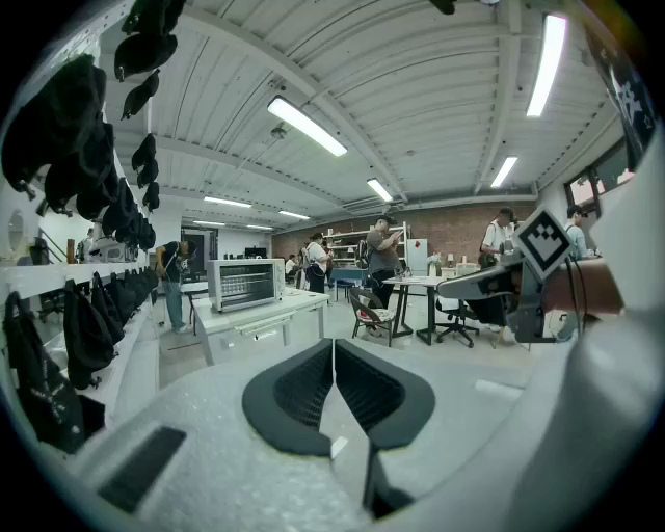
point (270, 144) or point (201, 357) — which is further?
point (270, 144)

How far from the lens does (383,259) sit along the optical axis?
78.05 inches

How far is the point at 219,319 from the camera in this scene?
60.3cm

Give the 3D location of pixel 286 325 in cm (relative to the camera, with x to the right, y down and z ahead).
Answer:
(-45.0, 61.2, 143.8)

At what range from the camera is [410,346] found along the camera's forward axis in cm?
162.1

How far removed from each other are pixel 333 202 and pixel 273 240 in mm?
2781

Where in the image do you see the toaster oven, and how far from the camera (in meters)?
(246,284), 0.817 meters

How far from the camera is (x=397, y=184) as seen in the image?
3.33 metres

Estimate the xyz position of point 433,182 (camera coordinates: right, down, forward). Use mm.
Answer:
(2499, -1995, 3232)

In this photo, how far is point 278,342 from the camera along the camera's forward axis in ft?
5.99

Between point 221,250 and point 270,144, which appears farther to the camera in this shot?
point 221,250

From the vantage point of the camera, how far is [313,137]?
1.63 meters

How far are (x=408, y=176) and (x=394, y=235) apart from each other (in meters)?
2.09

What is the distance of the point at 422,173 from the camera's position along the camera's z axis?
2.91 metres

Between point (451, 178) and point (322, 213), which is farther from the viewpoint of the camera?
point (322, 213)

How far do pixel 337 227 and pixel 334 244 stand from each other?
0.75 metres

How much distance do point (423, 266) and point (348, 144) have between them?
347.3cm

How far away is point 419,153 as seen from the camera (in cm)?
226.8
